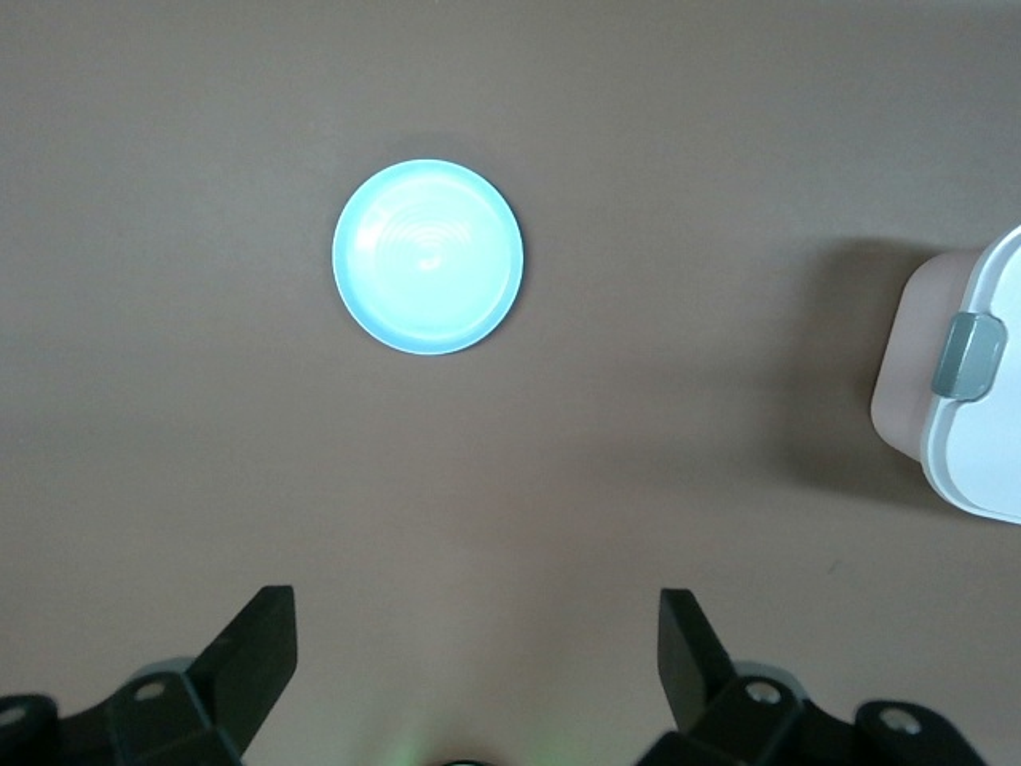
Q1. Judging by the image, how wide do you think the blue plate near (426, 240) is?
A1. 18.6 cm

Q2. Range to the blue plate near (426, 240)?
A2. 60.6 cm

